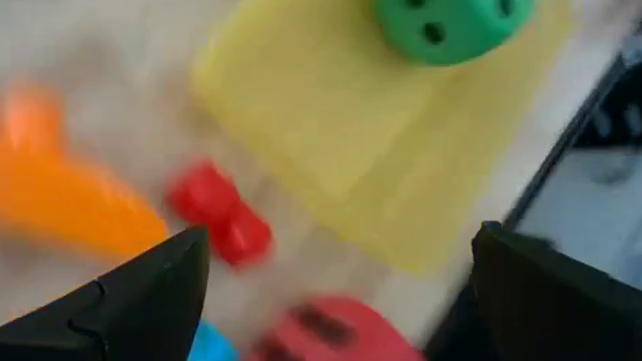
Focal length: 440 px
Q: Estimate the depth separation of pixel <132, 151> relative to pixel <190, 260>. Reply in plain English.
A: Estimated 14.6 cm.
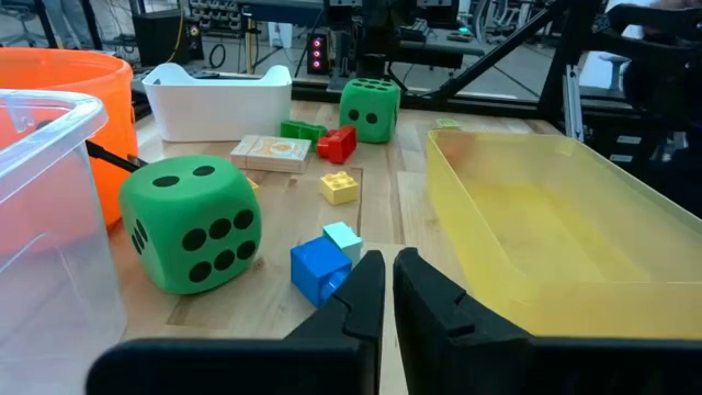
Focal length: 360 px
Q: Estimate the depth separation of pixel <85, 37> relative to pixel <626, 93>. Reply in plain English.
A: Estimated 328.4 cm.
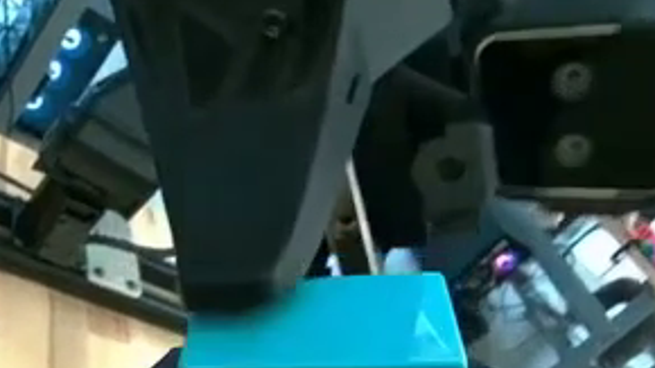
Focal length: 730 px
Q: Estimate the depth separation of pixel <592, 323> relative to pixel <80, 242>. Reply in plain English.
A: Estimated 277.7 cm.
